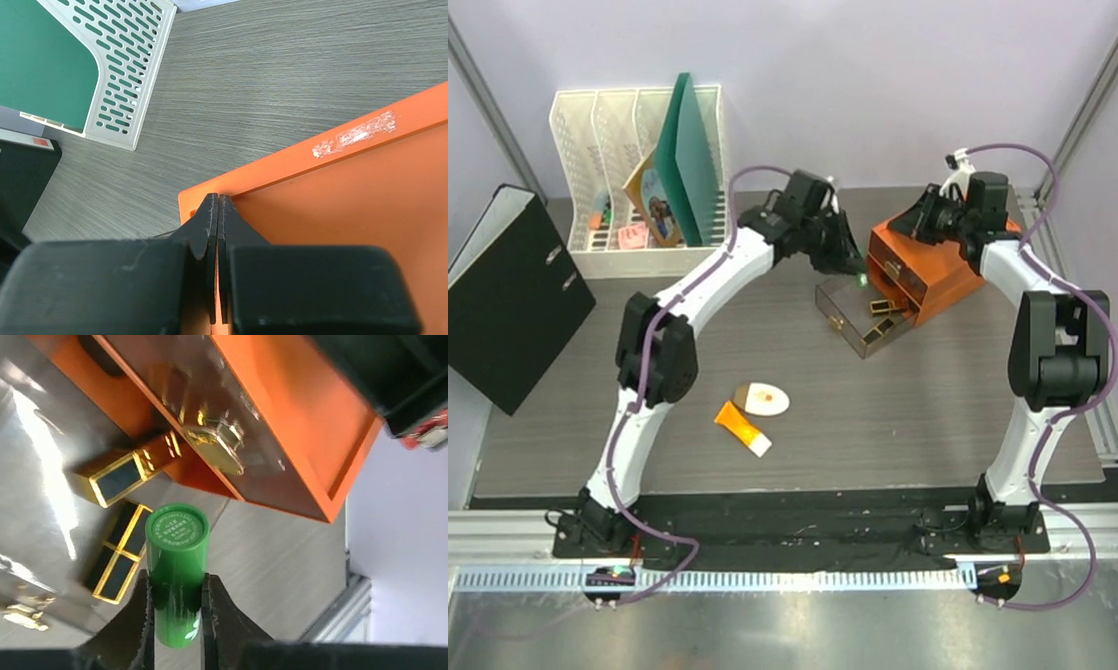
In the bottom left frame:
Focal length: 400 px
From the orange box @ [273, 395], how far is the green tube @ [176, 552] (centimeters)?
They're about 10.7 cm apart.
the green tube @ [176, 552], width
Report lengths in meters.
Probably around 0.017 m.
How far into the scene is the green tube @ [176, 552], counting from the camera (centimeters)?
10.9 cm from the camera.
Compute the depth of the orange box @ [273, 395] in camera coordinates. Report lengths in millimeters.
It's roughly 181 mm from the lens.
